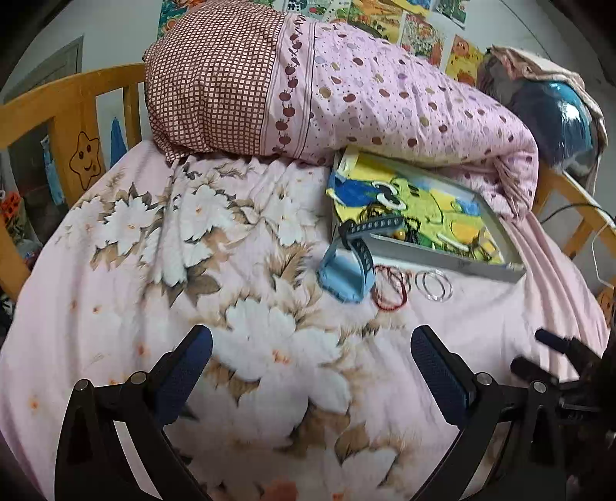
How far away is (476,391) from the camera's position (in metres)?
0.055

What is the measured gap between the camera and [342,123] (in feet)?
1.081

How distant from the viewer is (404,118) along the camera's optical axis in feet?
1.069

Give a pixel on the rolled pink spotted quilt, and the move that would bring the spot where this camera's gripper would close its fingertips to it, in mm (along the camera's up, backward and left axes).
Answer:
(385, 100), offset (301, -184, -127)

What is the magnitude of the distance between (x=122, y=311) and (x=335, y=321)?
0.646 feet

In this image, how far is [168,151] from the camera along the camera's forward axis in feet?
1.126

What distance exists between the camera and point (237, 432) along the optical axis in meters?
0.126

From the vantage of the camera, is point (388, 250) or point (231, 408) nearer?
point (231, 408)

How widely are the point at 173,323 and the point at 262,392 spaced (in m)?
0.091

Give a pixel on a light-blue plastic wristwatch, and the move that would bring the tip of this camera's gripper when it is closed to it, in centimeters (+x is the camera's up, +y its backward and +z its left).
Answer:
[348, 269], offset (2.5, -10.5, -4.0)

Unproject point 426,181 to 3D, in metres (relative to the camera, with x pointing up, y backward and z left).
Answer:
(0.167, -0.441, -0.251)

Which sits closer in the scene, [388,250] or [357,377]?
[357,377]

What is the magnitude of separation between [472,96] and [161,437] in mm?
653

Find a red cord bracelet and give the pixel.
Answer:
(391,283)

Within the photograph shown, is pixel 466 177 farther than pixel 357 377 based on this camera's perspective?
Yes

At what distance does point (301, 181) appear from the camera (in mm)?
378

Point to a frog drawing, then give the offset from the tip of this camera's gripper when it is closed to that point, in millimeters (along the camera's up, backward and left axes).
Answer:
[423,209], offset (126, -253, -206)

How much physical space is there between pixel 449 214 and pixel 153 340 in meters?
0.488

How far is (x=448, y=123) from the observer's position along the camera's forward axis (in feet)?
1.073

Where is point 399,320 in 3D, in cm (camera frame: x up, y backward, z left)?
(-6.0, -21.8, -8.9)

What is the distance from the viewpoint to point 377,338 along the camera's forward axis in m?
0.199
